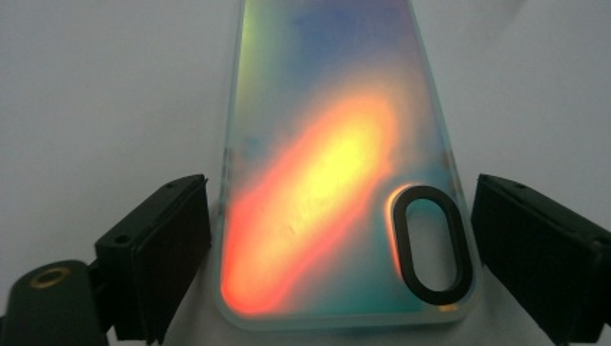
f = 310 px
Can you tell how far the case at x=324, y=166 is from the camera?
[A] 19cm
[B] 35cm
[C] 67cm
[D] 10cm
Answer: D
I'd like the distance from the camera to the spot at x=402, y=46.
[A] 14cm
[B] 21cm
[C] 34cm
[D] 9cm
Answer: A
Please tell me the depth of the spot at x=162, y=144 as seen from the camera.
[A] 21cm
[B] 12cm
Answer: B
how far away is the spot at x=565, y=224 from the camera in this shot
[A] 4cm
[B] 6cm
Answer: B
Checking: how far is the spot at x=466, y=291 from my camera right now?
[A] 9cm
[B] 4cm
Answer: A
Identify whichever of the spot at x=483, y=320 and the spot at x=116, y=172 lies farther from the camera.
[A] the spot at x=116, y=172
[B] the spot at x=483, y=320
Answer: A
